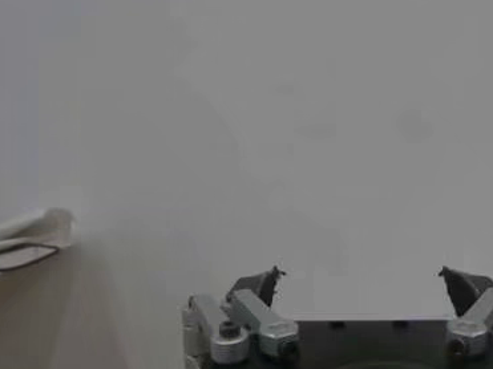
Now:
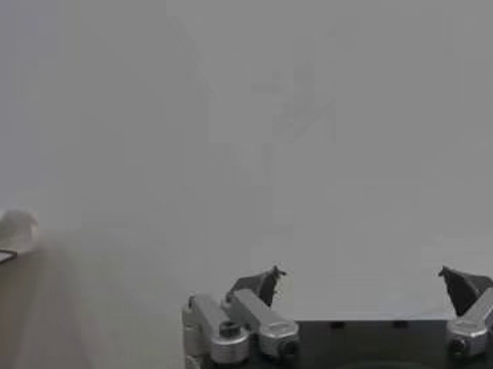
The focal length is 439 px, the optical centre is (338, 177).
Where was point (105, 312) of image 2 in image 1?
[139, 306]
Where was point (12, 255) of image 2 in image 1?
[55, 250]
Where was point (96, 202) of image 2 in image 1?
[132, 199]
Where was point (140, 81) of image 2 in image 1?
[175, 82]
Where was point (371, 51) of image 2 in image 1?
[401, 51]
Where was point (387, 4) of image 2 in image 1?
[417, 5]
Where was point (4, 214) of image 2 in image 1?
[46, 212]
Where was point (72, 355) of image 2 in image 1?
[108, 347]
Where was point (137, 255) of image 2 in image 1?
[171, 251]
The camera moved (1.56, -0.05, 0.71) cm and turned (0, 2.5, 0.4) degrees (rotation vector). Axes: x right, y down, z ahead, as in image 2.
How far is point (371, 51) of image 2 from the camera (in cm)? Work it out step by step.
Match in image 1: (401, 51)
Lens distortion: small
Without the rotation = (401, 51) rotated by (0, -2.5, -0.4) degrees = (381, 51)
Parallax in x = 381 − 371 = 10 px
Pixels from centre = 381 − 338 = 43 px
Depth = (focal length × move right − pixels from centre × move ahead) ÷ parallax = (439 × 1.56 − 43 × 0.71) ÷ 10 = (684.84 − 30.53) ÷ 10 = 654.31 ÷ 10 = 65.4 cm
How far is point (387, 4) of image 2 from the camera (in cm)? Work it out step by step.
Match in image 1: (417, 5)
Lens distortion: small
Without the rotation = (417, 5) rotated by (0, -2.5, -0.4) degrees = (396, 6)
Parallax in x = 396 − 387 = 9 px, too small to triangulate
Depth by eye ≈ 64.0 cm
